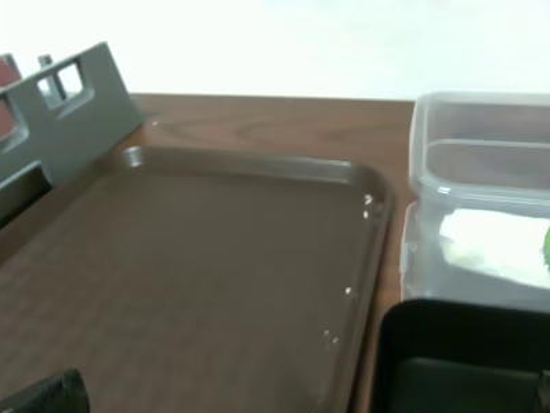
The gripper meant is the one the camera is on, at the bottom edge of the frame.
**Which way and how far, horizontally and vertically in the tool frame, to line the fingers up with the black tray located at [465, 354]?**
Right: 3.6in; down: 3.5in

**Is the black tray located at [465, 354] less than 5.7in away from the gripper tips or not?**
No

